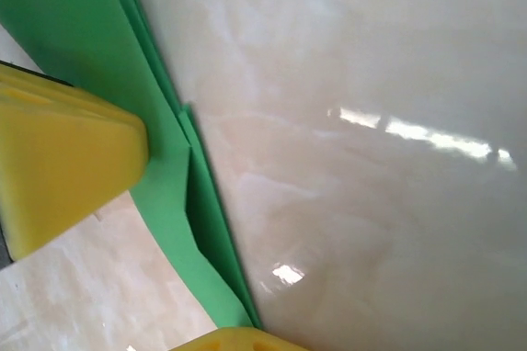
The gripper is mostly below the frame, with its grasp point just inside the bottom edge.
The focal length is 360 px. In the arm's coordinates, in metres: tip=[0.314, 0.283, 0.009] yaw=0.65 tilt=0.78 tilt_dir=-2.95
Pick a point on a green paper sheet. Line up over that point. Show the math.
Green paper sheet: pixel (85, 33)
Going straight down, the gripper lands at: (243, 344)
Error right in the picture ≈ -0.057 m
Error up in the picture ≈ 0.087 m
Picture right, in the arm's axes = (cos(yaw), sin(yaw)) = (cos(0.65), sin(0.65)) = (0.796, 0.605)
Picture up, in the arm's axes = (-sin(yaw), cos(yaw)) = (-0.605, 0.796)
Move = error right * picture right + error up * picture up = -0.057 * (0.796, 0.605) + 0.087 * (-0.605, 0.796) = (-0.098, 0.035) m
New position = tip + move = (0.314, 0.283) + (-0.098, 0.035) = (0.216, 0.318) m
Length of the move = sqrt((-0.098)^2 + 0.035^2) = 0.104 m
Lined up before the move (within 0.02 m)? 0.104 >= 0.02, so no
